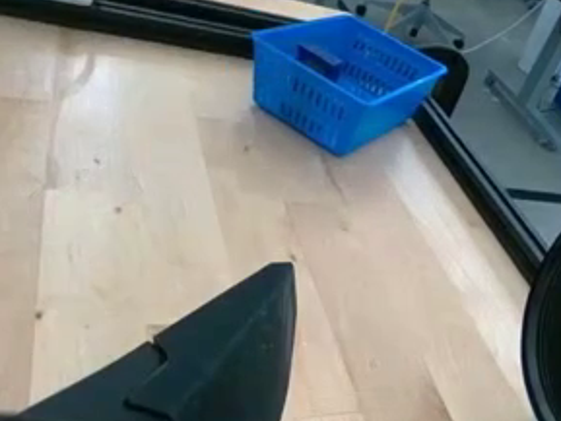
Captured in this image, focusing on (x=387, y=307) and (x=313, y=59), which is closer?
(x=387, y=307)

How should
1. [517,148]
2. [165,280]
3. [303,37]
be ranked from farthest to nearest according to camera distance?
1. [517,148]
2. [303,37]
3. [165,280]

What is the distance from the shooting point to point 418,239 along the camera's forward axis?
42.2cm

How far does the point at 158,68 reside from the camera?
1.674 ft

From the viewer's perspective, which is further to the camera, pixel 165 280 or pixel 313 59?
pixel 313 59

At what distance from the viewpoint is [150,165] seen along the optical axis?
40.6cm

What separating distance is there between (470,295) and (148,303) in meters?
0.197

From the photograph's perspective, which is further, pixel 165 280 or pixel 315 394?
pixel 165 280

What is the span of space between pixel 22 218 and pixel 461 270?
0.855ft

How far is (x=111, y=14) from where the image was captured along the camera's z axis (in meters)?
0.522

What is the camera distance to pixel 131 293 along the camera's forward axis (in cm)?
32.1

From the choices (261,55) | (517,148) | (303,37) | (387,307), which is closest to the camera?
(387,307)

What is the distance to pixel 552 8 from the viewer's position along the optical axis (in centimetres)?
299.3

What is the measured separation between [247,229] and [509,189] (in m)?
2.198

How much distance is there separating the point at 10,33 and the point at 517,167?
2391 millimetres

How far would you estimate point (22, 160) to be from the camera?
37.8cm

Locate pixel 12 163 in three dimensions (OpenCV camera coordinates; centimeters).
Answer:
(-14.7, -2.7, 37.3)

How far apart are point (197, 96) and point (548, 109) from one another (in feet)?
10.313

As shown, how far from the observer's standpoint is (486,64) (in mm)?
3424

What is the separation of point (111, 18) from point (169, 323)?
0.308 m

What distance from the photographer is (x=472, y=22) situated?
3689mm

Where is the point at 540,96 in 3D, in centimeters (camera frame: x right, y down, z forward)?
(135.2, -59.5, 309.5)

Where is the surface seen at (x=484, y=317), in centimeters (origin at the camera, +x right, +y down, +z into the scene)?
(12.5, 6.6, 37.5)
